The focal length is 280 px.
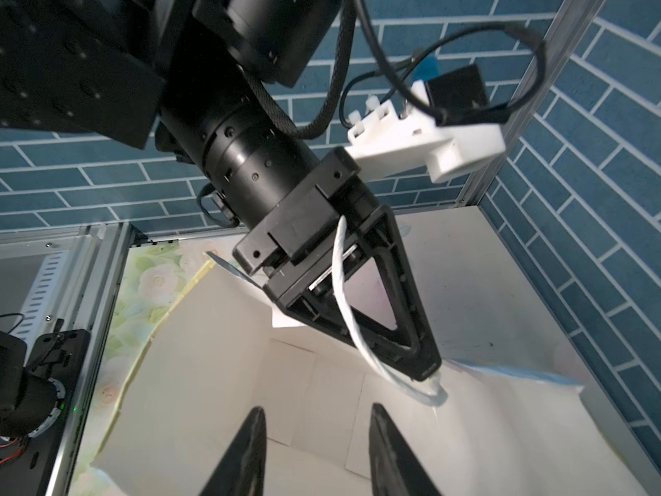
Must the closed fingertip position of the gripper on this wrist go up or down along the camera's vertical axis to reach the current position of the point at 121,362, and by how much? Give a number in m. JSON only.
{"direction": "down", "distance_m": 0.102}

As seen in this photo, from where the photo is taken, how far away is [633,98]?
388mm

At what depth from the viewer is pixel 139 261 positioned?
480 mm

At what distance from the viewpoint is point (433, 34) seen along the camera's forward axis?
41.0 centimetres

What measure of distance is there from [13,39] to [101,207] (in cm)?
51.1

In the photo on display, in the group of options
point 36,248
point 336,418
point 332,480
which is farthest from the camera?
point 36,248

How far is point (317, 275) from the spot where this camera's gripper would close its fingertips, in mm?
54

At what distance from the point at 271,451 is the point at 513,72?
62.5 cm

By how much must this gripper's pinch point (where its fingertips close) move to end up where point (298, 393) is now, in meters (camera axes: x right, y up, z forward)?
(-0.038, -0.133, 0.281)

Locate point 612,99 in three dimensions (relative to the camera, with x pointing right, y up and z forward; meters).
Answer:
(0.375, 0.185, 0.411)

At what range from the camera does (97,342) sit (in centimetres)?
38.6

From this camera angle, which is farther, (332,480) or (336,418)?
(336,418)

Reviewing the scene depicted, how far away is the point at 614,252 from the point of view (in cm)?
42.4

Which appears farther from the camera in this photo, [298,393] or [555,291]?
[555,291]

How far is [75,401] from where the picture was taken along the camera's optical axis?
0.337 meters

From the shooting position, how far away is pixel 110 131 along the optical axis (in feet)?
0.365

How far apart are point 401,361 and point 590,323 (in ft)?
1.595

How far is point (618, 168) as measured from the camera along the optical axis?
412mm

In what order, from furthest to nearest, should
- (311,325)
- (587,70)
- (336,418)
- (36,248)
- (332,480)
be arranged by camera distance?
(36,248), (587,70), (336,418), (332,480), (311,325)

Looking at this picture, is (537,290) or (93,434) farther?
(537,290)

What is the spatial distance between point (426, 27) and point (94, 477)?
0.683 metres

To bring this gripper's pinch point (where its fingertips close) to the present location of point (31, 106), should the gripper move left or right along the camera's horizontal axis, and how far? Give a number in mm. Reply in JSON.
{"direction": "left", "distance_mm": 101}

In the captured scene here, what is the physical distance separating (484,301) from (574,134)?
10.77 inches

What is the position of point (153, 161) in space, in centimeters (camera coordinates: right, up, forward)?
(-29.1, 13.1, 44.0)

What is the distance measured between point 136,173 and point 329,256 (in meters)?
0.472

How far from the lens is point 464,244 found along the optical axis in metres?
0.584

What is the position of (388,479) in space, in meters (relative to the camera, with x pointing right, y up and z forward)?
(0.014, -0.054, 0.069)
